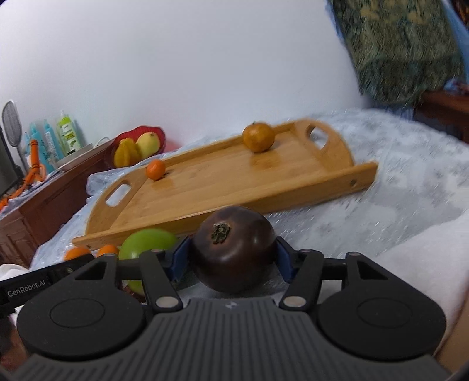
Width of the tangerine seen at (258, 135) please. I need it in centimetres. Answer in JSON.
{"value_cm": 4.9}
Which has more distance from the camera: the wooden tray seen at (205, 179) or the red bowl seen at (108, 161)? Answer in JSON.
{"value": "red bowl"}
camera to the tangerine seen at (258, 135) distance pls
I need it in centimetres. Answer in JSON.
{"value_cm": 32.8}
